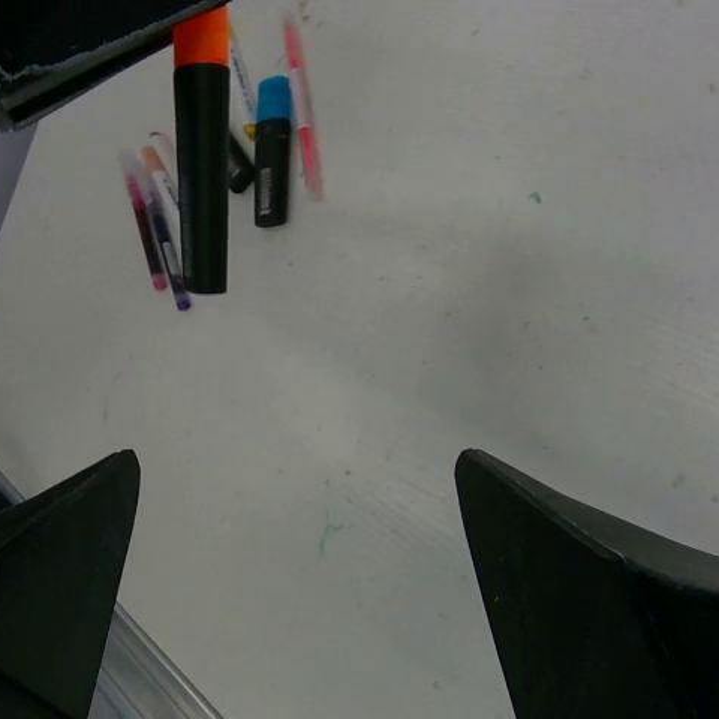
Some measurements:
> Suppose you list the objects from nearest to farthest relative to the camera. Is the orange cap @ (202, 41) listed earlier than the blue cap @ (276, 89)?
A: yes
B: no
A
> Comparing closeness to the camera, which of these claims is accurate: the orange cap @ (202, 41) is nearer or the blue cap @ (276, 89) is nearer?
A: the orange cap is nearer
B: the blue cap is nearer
A
